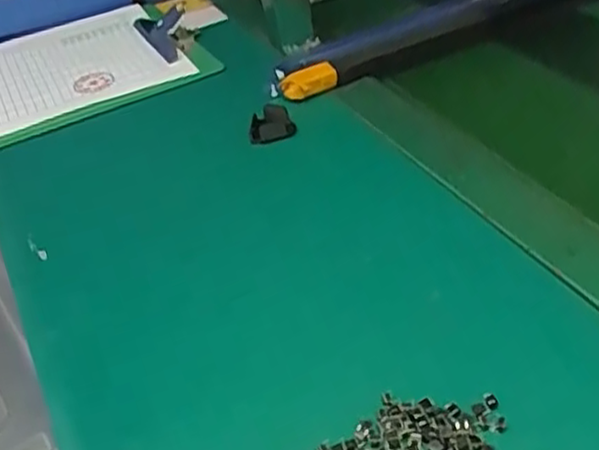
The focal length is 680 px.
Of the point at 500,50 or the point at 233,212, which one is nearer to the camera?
the point at 233,212

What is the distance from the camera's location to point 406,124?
0.590 m

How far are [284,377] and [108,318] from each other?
0.208 metres

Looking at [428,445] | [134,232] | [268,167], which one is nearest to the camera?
[428,445]

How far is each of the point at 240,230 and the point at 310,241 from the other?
71 millimetres

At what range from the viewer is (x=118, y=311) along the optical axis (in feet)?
2.311

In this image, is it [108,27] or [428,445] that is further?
[108,27]

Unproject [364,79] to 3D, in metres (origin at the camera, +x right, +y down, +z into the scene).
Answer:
(0.062, -0.138, 0.641)

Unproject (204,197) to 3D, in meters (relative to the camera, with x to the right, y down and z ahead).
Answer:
(-0.087, -0.026, 0.627)

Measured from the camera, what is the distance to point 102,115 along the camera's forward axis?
0.643m

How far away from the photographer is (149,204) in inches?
24.99

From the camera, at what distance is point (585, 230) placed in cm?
44.5

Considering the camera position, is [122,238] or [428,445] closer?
[428,445]

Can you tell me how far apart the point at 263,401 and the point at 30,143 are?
394 millimetres

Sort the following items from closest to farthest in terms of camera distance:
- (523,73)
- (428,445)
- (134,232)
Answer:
(428,445) < (134,232) < (523,73)

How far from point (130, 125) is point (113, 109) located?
0.025m

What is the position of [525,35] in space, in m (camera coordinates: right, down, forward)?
(0.244, -0.205, 0.728)

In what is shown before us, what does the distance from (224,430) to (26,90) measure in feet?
1.512

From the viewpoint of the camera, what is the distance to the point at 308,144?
0.583m

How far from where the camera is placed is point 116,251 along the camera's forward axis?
680 mm

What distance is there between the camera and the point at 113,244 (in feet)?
2.221

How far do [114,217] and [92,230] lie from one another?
27mm

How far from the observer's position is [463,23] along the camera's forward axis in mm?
670
